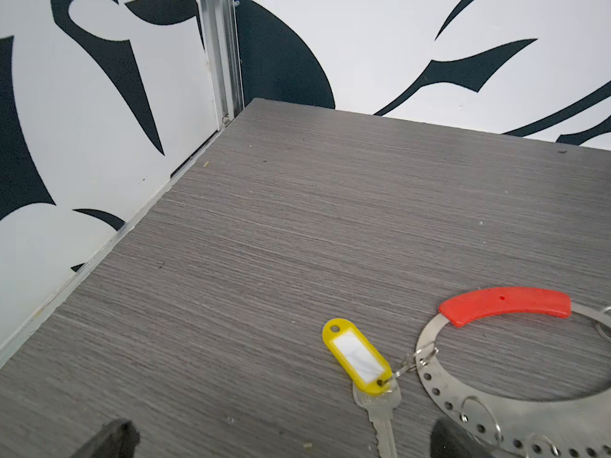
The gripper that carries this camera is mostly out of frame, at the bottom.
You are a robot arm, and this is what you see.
(1) how much further does the gripper need to advance to be level with the bare metal key at <381, 404>
[cm]
Solution: approximately 5.3 cm
(2) Does the end effector need a leftward or rightward shift to align with the bare metal key at <381, 404>?
Solution: right
(3) In this picture, how far from the camera is the yellow key at <350, 347> in cm?
Solution: approximately 18.4 cm
